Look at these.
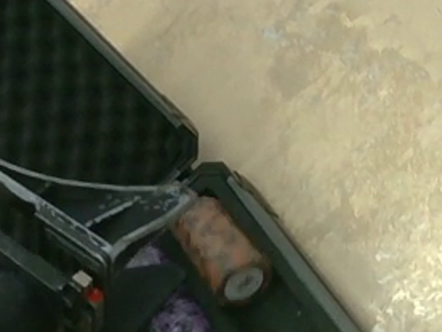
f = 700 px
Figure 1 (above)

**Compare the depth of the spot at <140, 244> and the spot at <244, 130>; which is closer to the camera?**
the spot at <140, 244>

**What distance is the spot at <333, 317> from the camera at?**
roughly 16.8 inches

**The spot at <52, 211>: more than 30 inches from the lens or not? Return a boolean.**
false

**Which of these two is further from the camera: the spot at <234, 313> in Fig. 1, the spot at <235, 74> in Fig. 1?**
the spot at <235, 74> in Fig. 1

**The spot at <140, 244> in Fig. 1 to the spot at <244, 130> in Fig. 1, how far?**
roughly 8.5 inches

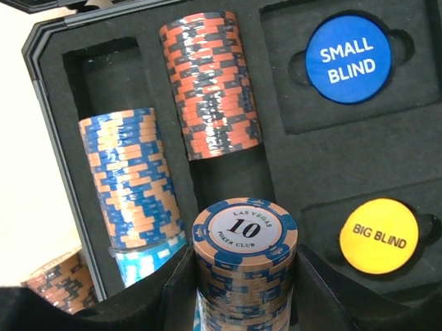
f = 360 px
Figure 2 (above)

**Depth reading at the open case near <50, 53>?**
roughly 7.4 inches

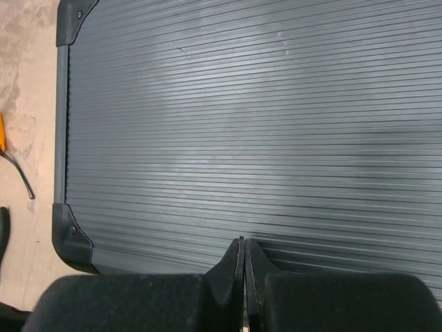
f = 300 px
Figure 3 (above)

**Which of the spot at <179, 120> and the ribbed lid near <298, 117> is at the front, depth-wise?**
the ribbed lid near <298, 117>

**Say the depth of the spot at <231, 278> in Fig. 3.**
roughly 3.5 inches

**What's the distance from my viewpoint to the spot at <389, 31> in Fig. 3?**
roughly 4.9 inches

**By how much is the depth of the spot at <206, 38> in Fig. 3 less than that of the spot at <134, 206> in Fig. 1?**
8.9 inches

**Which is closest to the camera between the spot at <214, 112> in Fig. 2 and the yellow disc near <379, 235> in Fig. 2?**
the spot at <214, 112> in Fig. 2

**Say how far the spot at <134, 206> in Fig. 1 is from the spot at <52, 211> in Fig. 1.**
roughly 2.0 inches

